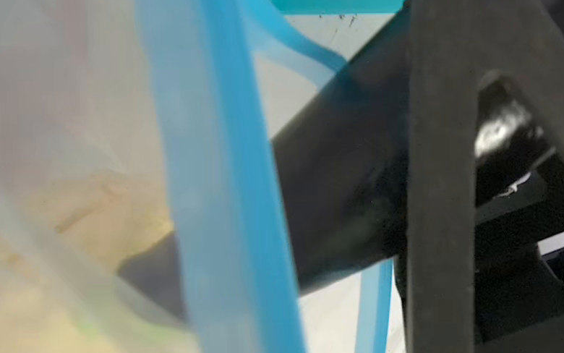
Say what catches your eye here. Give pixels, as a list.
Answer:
- light-blue zipper strip [228, 173]
- long dark glossy eggplant [340, 166]

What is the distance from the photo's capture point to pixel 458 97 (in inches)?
3.07

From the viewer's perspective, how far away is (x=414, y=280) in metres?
0.08

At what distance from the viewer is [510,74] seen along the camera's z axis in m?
0.07

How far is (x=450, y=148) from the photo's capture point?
7.8cm

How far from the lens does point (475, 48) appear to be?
77mm

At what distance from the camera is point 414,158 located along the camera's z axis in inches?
3.19

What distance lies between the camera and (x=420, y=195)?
3.14 inches
